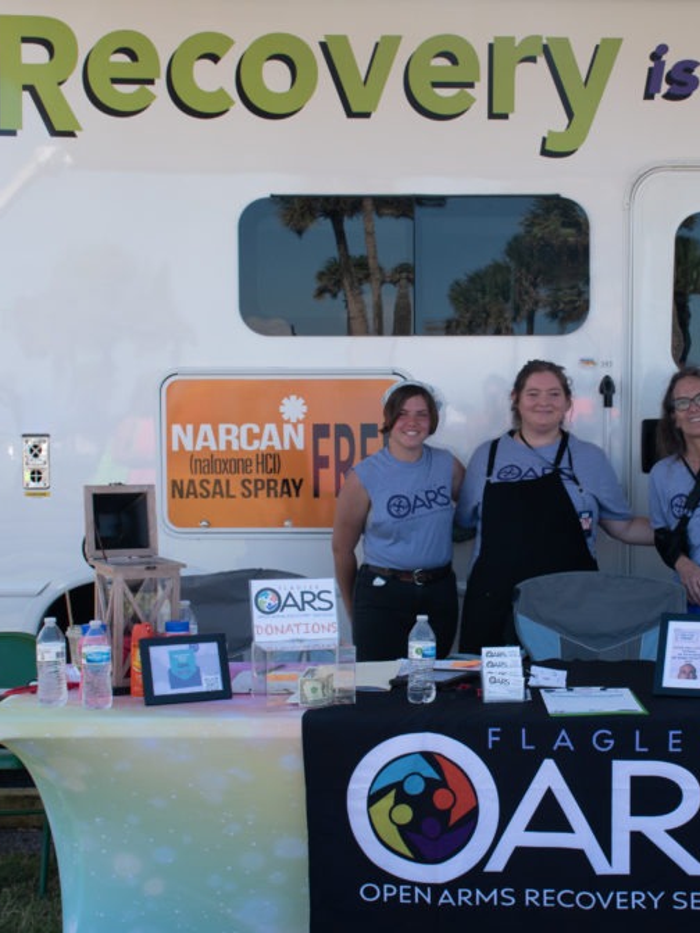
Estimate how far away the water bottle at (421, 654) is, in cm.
277.9
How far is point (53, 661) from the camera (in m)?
2.76
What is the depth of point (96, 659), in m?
2.73
